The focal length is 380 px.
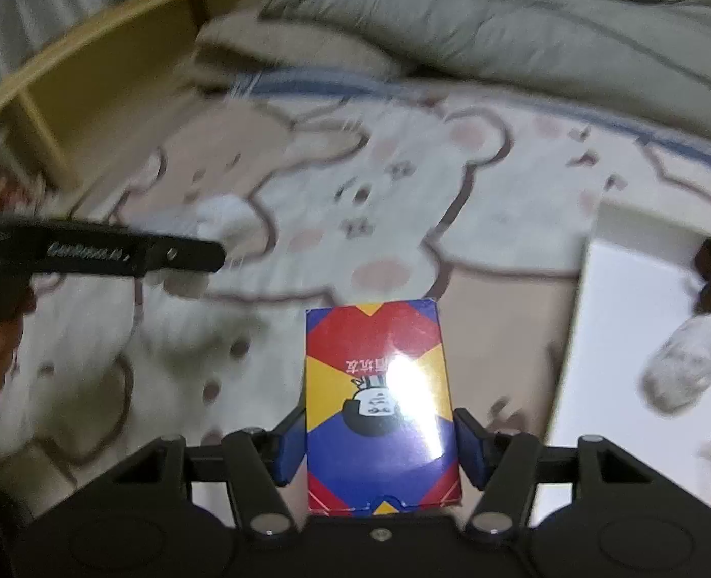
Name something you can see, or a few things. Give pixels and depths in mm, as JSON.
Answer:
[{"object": "tissue ball", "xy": [681, 369], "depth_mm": 173}, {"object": "white open box", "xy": [624, 324], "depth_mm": 239}]

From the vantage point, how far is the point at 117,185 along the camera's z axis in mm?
520

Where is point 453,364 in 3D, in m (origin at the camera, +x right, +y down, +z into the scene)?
(0.068, 0.052, 0.254)

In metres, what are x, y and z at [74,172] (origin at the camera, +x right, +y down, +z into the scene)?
(-0.562, -0.244, 0.575)

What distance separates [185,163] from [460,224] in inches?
16.57

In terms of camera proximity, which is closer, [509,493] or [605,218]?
[509,493]

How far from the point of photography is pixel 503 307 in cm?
27.5

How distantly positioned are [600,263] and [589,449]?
271 mm

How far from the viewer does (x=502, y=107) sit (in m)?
0.425

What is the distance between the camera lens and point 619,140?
0.357m

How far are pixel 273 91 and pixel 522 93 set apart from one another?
1.412 ft

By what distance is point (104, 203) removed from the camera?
0.469 meters

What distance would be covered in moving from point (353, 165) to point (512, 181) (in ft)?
0.615

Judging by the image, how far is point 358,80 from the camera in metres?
0.570

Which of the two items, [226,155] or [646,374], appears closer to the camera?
[646,374]

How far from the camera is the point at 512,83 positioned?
54.6cm

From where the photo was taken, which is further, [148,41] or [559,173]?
[148,41]

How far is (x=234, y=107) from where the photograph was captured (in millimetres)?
599
